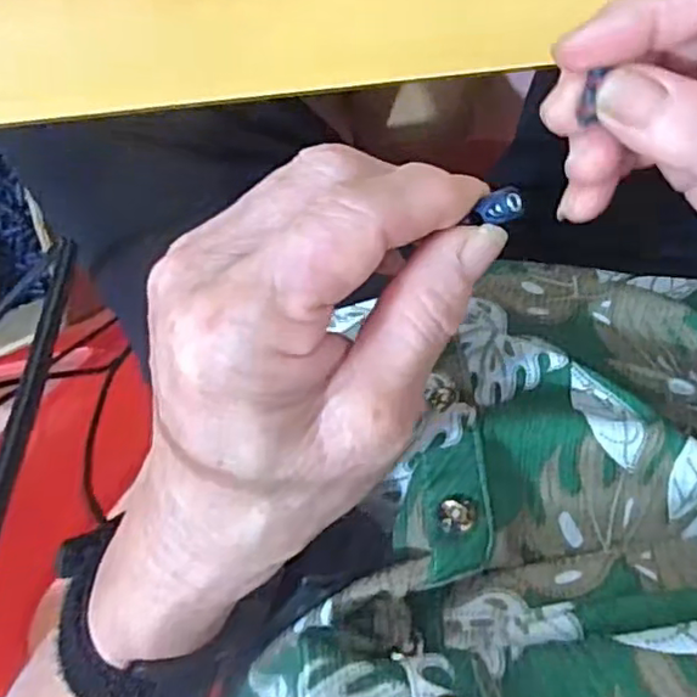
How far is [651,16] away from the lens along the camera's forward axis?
16.1 centimetres

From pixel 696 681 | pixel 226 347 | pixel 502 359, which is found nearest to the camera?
pixel 226 347

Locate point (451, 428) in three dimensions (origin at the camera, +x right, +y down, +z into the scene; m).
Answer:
(0.039, 0.028, 0.273)

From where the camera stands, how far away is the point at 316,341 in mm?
164

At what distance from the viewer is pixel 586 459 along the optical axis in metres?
0.276

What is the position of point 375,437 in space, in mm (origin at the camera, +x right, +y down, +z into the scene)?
(7, 19, 174)

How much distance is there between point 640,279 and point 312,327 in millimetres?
235

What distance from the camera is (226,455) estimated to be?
0.172 metres

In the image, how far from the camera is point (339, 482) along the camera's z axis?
0.181m

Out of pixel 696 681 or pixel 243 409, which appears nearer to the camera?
pixel 243 409

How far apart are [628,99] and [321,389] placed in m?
0.106

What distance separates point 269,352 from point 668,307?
0.732ft

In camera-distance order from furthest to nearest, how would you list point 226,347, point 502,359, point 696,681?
point 502,359 > point 696,681 > point 226,347

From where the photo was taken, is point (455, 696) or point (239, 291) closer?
point (239, 291)

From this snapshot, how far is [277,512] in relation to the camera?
18.2 cm

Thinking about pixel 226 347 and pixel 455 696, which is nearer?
pixel 226 347

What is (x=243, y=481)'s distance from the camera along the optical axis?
0.177 metres

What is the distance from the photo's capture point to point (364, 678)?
0.717ft

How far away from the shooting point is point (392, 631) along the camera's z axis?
0.254m

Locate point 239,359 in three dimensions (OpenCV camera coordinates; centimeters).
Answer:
(-2.2, 0.1, 15.6)

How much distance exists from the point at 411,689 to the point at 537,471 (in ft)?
0.298

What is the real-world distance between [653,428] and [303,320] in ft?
0.576

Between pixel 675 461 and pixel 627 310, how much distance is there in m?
0.071
